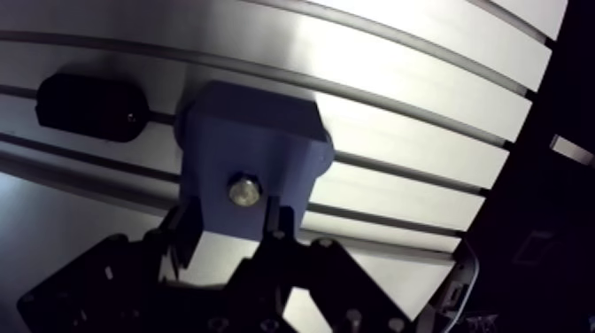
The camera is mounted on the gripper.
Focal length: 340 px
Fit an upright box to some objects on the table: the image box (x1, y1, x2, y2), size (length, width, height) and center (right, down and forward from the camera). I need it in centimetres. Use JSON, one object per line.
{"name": "black plastic part", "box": [35, 74, 150, 143], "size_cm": [10.1, 4.3, 1.8], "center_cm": [-15.9, -4.7, 22.2]}

